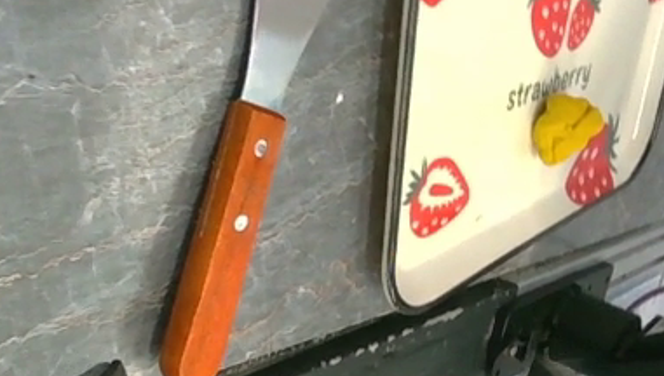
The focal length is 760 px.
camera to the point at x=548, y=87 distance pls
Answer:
About 484 mm
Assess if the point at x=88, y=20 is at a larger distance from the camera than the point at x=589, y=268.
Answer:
Nope
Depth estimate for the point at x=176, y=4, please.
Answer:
About 264 mm
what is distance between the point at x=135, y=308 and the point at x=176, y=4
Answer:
About 114 mm
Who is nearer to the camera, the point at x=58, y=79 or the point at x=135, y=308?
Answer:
The point at x=58, y=79
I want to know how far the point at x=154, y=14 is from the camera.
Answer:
About 258 mm
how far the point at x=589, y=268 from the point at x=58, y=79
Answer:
About 528 mm
